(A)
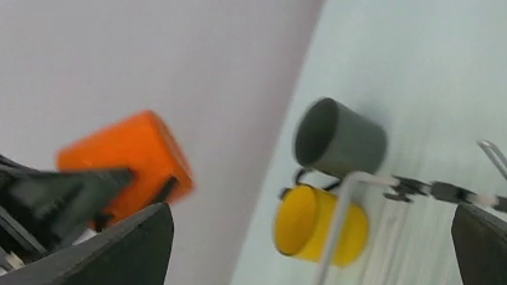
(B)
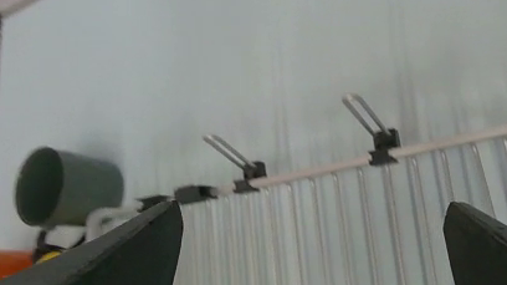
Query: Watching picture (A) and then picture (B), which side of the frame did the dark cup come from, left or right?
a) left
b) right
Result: b
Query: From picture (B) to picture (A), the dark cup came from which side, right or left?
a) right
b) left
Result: b
